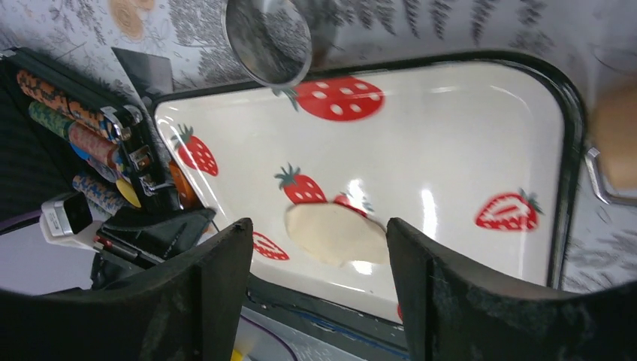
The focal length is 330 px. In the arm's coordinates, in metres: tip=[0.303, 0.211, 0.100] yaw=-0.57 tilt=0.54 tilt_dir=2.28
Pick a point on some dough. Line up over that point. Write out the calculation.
Dough: pixel (337, 235)
Where the gripper would land: (393, 127)
Error right in the picture ≈ -0.037 m
Error up in the picture ≈ -0.129 m
Picture right, in the arm's axes = (cos(yaw), sin(yaw)) = (cos(-0.57), sin(-0.57)) = (0.842, -0.540)
Picture up, in the arm's axes = (-sin(yaw), cos(yaw)) = (0.540, 0.842)
Move = error right × picture right + error up × picture up = -0.037 × (0.842, -0.540) + (-0.129) × (0.540, 0.842) = (-0.101, -0.089) m
New position = tip + move = (0.303, 0.211) + (-0.101, -0.089) = (0.202, 0.122) m
Distance to move = √((-0.101)² + (-0.089)²) = 0.135 m
Already lined up (within 0.02 m)? 0.135 ≥ 0.02, so no
